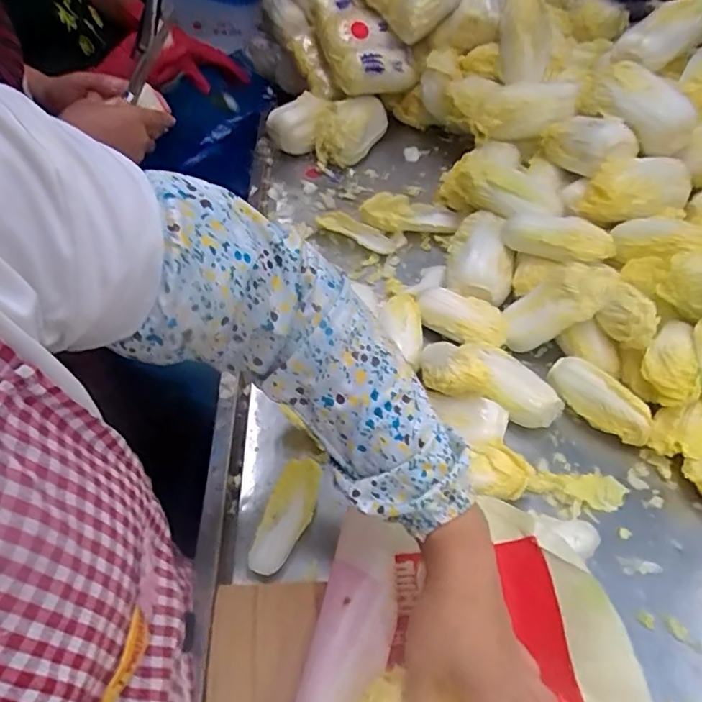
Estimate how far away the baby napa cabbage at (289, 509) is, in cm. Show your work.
Edges: (309, 457), (264, 577)
Real span: about 11.3 cm
Span in pixels = sqrt((309 - 264)^2 + (577 - 457)^2) = 128 px
Focal length: about 560 px
Depth = focal length * real span / span in pixels = 560 * 11.3 / 128 = 49.4 cm
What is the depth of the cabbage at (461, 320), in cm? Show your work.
Edges: (418, 303), (506, 332)
Real span: about 10.5 cm
Span in pixels = sqrt((506 - 418)^2 + (332 - 303)^2) = 93 px
Depth = focal length * real span / span in pixels = 560 * 10.5 / 93 = 63.2 cm
